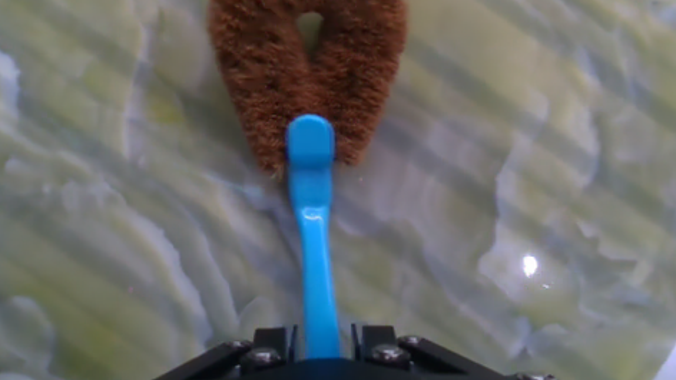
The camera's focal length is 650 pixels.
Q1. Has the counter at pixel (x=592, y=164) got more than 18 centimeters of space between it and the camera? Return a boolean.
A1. True

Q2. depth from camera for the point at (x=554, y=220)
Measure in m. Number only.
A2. 0.299

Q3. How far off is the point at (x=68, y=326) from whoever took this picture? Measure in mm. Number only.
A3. 289

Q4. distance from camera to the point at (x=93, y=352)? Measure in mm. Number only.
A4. 290

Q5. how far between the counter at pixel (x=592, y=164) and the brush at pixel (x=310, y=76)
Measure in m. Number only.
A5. 0.139

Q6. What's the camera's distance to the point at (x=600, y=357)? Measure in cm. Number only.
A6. 30.0

